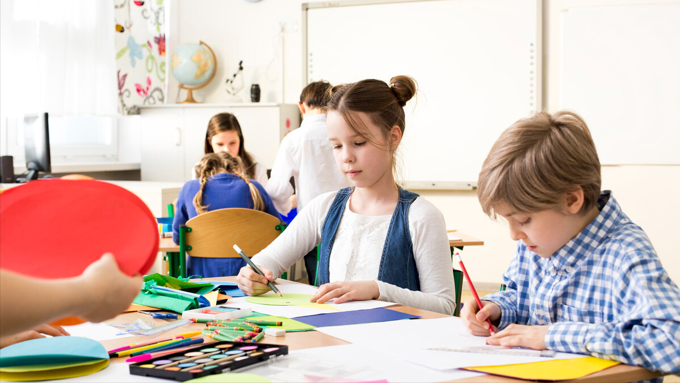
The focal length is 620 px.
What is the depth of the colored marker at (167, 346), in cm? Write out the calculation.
Edge pixels: (129, 354), (203, 338)
Actual size across the line of sight: about 12.0 cm
Size in pixels = sqrt((203 - 129)^2 + (354 - 338)^2) = 76 px
Distance from the camera = focal length * actual size / size in pixels = 620 * 12.0 / 76 = 97.9 cm
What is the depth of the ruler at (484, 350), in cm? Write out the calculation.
Edge pixels: (431, 348), (555, 355)
Actual size across the line of sight: about 19.8 cm
Size in pixels = sqrt((555 - 431)^2 + (355 - 348)^2) = 124 px
Distance from the camera = focal length * actual size / size in pixels = 620 * 19.8 / 124 = 99.0 cm
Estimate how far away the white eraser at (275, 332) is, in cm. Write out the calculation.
Edge pixels: (263, 330), (285, 334)
Actual size across the line of sight: about 3.9 cm
Size in pixels = sqrt((285 - 263)^2 + (334 - 330)^2) = 22 px
Distance from the camera = focal length * actual size / size in pixels = 620 * 3.9 / 22 = 109.9 cm
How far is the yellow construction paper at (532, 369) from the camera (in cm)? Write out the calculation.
Edge pixels: (465, 369), (619, 362)
Actual size across the line of sight: about 22.0 cm
Size in pixels = sqrt((619 - 465)^2 + (369 - 362)^2) = 154 px
Distance from the camera = focal length * actual size / size in pixels = 620 * 22.0 / 154 = 88.6 cm
